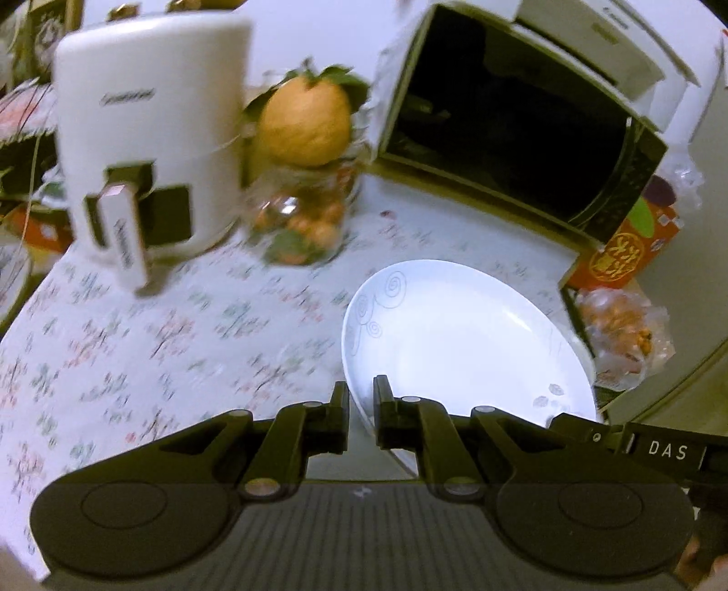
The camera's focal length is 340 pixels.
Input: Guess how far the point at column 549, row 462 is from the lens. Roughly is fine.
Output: approx. 61 mm
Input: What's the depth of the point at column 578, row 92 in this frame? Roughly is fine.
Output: approx. 313 mm
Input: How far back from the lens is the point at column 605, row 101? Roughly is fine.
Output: approx. 310 mm
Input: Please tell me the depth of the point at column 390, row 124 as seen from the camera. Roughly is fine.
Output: approx. 401 mm
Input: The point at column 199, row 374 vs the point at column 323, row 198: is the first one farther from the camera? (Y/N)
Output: N
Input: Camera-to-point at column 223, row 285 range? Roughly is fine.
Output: approx. 350 mm
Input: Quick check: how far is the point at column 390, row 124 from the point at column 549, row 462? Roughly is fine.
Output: approx. 440 mm
